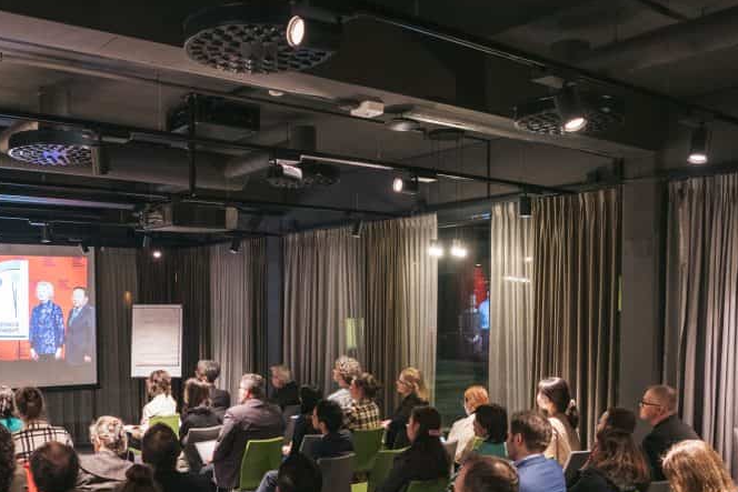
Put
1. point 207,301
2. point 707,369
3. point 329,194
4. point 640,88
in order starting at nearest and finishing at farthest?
1. point 640,88
2. point 707,369
3. point 329,194
4. point 207,301

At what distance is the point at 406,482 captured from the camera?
15.0 ft

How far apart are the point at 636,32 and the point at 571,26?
0.43 metres

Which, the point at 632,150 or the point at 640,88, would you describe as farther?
the point at 632,150

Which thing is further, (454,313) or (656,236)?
(454,313)

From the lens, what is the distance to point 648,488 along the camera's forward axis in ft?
15.4

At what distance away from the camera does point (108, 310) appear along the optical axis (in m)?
12.3

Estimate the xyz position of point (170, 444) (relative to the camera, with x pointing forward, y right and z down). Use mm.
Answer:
(3973, -1034, 1032)

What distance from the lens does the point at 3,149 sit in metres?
5.91

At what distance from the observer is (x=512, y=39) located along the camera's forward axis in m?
5.48

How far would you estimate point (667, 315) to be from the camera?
688 centimetres

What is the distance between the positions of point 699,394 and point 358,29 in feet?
13.3

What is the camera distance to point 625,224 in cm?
716

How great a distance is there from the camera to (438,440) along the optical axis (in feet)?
15.5

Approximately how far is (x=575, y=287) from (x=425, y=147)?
2201mm

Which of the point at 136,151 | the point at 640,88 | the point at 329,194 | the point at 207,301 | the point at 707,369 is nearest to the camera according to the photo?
the point at 640,88

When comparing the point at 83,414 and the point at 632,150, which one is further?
the point at 83,414

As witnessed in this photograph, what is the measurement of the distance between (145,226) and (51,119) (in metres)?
2.41

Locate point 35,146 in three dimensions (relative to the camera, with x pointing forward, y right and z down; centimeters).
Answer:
(542, -229, -67)

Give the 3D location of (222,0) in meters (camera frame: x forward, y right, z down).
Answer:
(4.42, -0.79, -1.27)

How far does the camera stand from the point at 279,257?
11.1 meters

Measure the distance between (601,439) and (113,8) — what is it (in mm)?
3615

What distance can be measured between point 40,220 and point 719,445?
882cm
